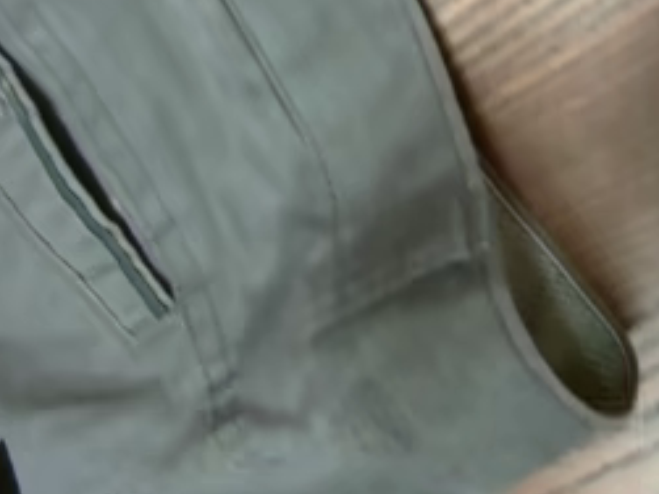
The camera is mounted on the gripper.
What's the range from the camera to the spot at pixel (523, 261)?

18.9 centimetres

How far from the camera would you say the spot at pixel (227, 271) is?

21.9 centimetres

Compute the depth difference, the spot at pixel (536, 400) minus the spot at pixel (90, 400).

-6.9 centimetres

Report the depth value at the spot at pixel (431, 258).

18.8 centimetres

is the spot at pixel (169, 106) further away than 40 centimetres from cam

no

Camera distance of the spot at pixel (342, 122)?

19.5 centimetres

